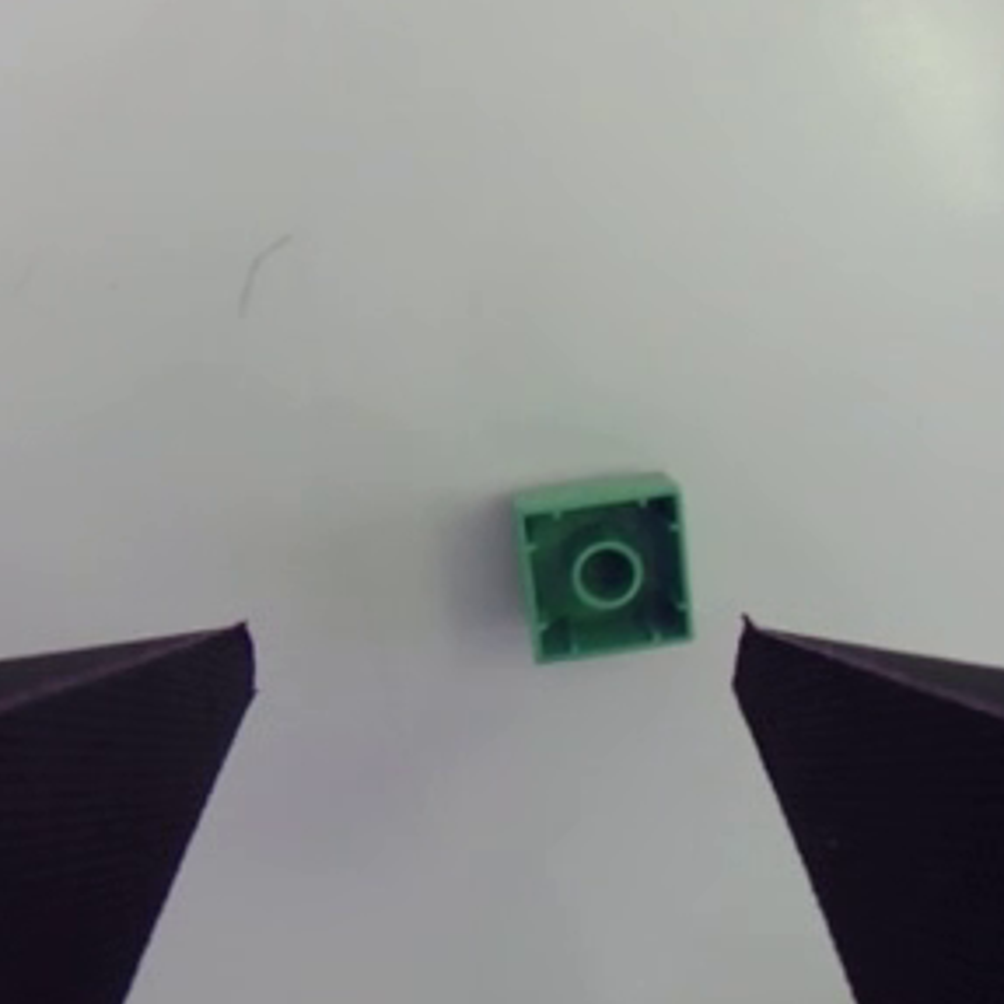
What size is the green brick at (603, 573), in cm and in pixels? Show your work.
Physical size: about 3.6 cm
Endpoints: (593, 480), (612, 654)
Apparent size = sqrt((612 - 593)^2 + (654 - 480)^2) = 175 px
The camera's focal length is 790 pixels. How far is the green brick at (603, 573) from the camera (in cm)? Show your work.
Distance = focal length * physical size / apparent size = 790 * 3.6 / 175 = 16.3 cm
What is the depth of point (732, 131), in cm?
15.6
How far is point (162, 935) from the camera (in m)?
0.187
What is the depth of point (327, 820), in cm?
17.9
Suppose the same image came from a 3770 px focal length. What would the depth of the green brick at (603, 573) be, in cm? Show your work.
Distance = focal length * physical size / apparent size = 3770 * 3.6 / 175 = 77.6 cm
